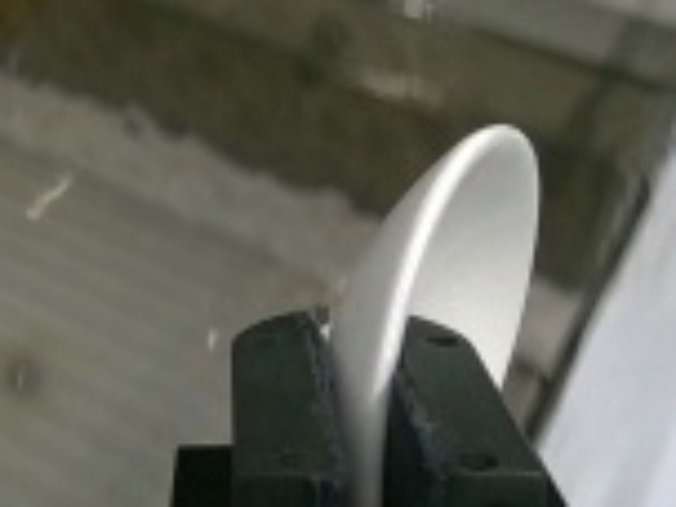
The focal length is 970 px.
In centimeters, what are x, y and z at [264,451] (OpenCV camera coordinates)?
(-0.6, 1.7, 8.1)

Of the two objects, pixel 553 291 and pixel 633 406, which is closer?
pixel 633 406

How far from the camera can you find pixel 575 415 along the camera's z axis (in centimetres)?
26.1

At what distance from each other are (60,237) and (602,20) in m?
0.234

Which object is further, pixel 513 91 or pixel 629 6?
pixel 629 6

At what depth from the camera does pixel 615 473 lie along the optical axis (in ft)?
0.821

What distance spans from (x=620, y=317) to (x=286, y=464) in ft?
0.734

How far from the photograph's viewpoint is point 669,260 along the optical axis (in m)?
0.302

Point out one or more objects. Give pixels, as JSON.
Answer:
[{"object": "spoon", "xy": [451, 277]}]

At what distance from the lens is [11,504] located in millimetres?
232

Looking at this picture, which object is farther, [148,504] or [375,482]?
[148,504]

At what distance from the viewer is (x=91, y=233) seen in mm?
296

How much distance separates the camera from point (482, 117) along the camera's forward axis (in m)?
0.266

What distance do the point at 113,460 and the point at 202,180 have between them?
0.335ft

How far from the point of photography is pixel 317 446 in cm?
8.2

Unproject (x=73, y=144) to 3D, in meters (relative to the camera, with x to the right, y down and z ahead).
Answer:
(-0.088, -0.036, 0.319)

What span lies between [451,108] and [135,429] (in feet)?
0.394

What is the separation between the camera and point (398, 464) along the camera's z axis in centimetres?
8.7
